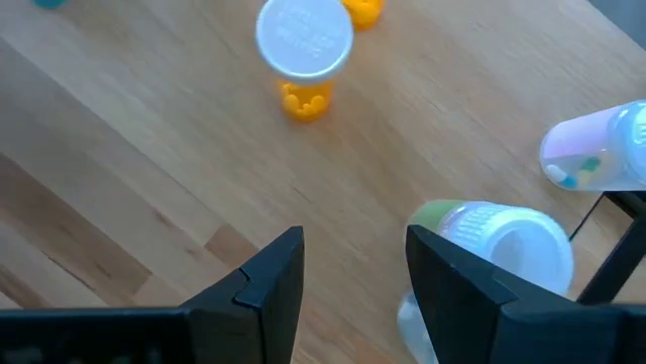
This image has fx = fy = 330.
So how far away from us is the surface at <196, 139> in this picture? It's about 146 millimeters away.
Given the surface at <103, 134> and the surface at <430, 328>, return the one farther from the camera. Looks like the surface at <103, 134>.
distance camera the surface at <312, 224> The depth is 149 millimeters.
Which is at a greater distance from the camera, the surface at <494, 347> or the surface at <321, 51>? The surface at <321, 51> is further.
